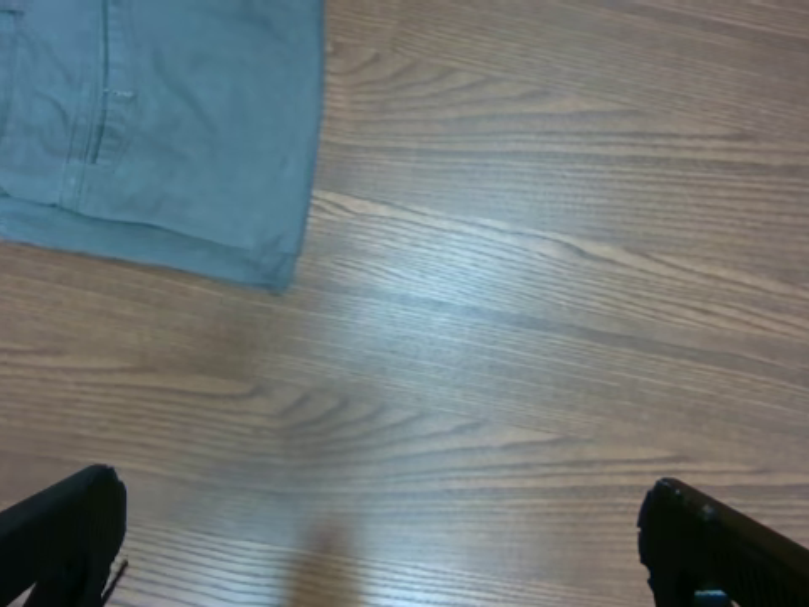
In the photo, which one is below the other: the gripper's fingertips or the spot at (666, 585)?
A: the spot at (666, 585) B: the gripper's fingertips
A
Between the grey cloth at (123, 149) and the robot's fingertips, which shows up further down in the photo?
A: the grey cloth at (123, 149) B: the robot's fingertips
B
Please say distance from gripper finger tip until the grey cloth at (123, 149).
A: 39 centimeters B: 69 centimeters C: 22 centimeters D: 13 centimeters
A
